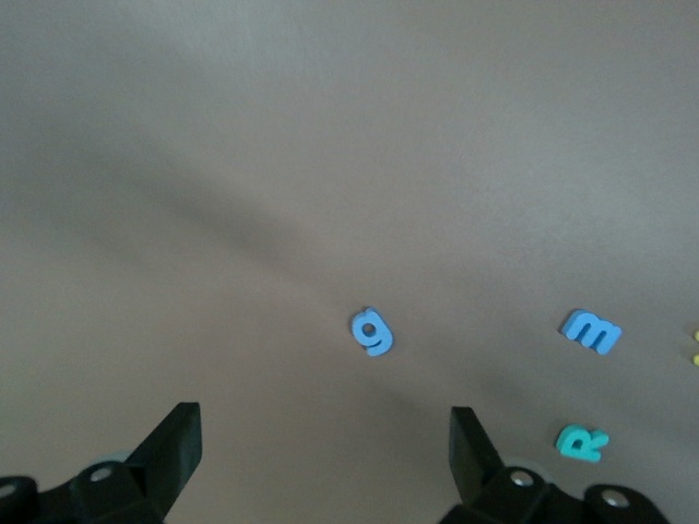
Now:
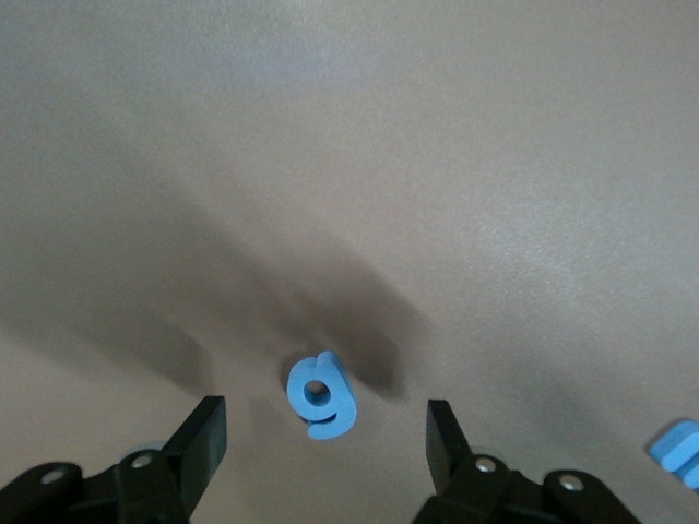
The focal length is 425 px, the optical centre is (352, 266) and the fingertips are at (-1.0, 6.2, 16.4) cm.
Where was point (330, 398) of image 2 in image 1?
[376, 333]
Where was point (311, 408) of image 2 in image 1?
[366, 339]
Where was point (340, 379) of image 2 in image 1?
[381, 322]
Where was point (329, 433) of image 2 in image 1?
[378, 352]
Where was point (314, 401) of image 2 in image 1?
[367, 335]
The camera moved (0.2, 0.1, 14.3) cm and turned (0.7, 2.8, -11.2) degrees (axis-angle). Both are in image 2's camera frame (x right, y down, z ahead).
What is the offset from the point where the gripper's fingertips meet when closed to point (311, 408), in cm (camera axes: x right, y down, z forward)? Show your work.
Same point in image 1: (366, 339)
Lens distortion: small
Without the rotation = (366, 339) rotated by (-0.7, -2.8, 11.2) degrees = (330, 344)
Shift in y = 344 - 408 = -64 px
Pixels from centre = 344 - 266 = 78 px
Depth = (focal length × move down - pixels from centre × move ahead) / shift = (425 × 0.1 - 78 × 14.3) / (-64) = (42.5 - 1115.4) / (-64) = -1072.9 / (-64) = 16.8 cm
Right of the camera = (x - centre x) × depth / focal length = (311 - 352) × 16.8 / 425 = -1.6 cm
Down from the camera = (y - centre y) × depth / focal length = (408 - 266) × 16.8 / 425 = 5.6 cm
From the fingertips = (right, down, depth) - fingertips = (-1.6, 5.6, 16.8) - (-1.0, 6.2, 16.4) = (-0.6, -0.6, 0.4) cm
Between the fingers? maybe
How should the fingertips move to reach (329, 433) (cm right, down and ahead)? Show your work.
Same point in image 1: (378, 352)
Lens distortion: small
Without the rotation = (378, 352) rotated by (-0.7, -2.8, 11.2) degrees = (340, 359)
Shift in y = 359 - 433 = -74 px
Pixels from centre = 359 - 266 = 93 px
Depth = (focal length × move down - pixels from centre × move ahead) / shift = (425 × 0.1 - 93 × 14.3) / (-74) = (42.5 - 1329.9) / (-74) = -1287.4 / (-74) = 17.4 cm
Right of the camera = (x - centre x) × depth / focal length = (329 - 352) × 17.4 / 425 = -0.9 cm
Down from the camera = (y - centre y) × depth / focal length = (433 - 266) × 17.4 / 425 = 6.8 cm
From the fingertips = (right, down, depth) - fingertips = (-0.9, 6.8, 17.4) - (-1.0, 6.2, 16.4) = (0.1, 0.6, 1.0) cm
Between the fingers? maybe
